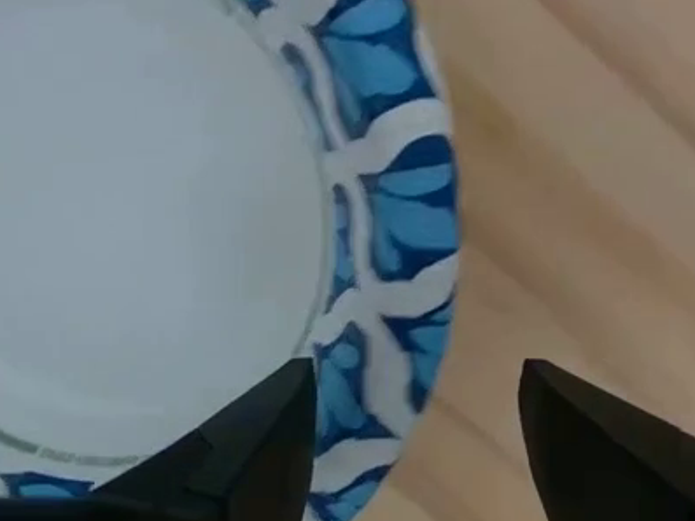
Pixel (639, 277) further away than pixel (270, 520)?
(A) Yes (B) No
A
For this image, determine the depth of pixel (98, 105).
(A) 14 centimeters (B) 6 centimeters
A
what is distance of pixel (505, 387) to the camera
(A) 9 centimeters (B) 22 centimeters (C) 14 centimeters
C
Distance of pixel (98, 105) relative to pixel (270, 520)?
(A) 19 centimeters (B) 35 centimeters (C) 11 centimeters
C
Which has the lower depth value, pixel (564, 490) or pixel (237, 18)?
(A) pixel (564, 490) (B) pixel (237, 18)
A
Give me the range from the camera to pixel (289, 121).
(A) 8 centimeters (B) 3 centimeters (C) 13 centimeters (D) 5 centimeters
C
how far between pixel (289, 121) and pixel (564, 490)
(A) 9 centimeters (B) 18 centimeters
A
